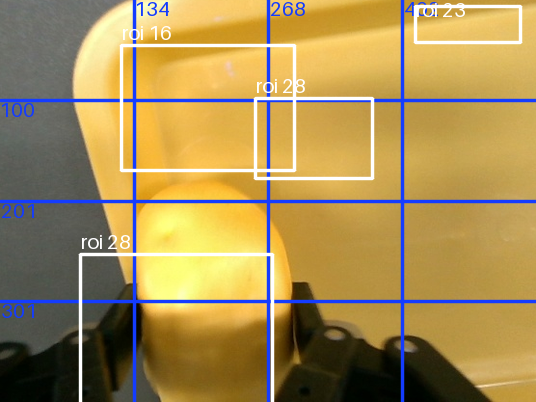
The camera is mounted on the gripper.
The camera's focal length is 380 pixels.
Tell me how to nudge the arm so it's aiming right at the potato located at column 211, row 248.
I'd say 0.0 inches to the left and 1.6 inches up.
